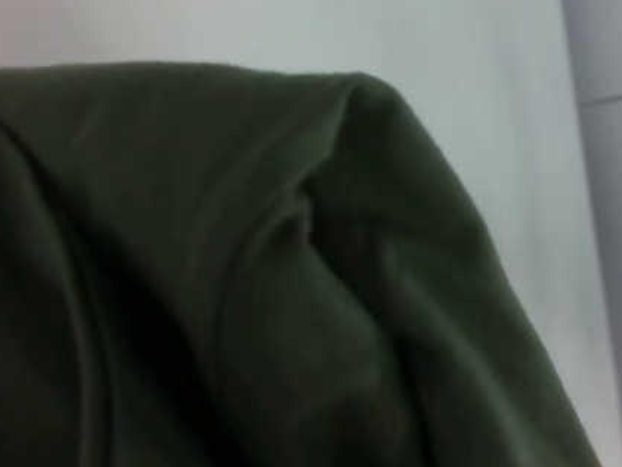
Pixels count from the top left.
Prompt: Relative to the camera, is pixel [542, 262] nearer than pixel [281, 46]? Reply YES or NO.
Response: NO

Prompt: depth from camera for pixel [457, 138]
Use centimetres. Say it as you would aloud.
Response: fifty-nine centimetres

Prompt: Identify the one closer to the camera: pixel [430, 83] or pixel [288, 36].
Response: pixel [288, 36]

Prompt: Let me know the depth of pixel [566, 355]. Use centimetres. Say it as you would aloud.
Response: seventy centimetres

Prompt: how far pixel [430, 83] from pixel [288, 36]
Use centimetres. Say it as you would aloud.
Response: fifteen centimetres

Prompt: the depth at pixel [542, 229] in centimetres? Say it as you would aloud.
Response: seventy centimetres

